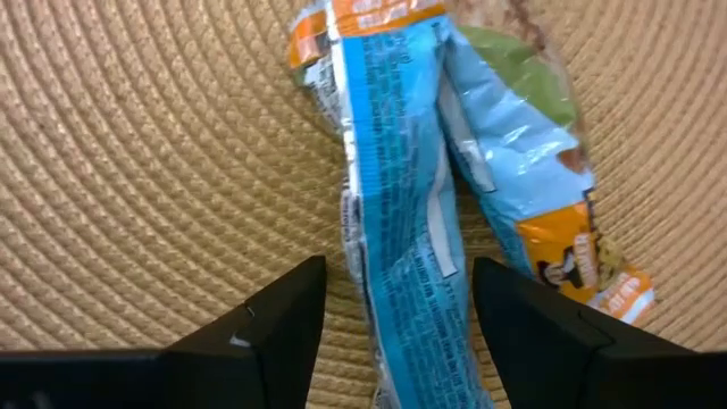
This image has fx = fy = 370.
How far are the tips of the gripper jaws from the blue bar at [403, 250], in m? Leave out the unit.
0.026

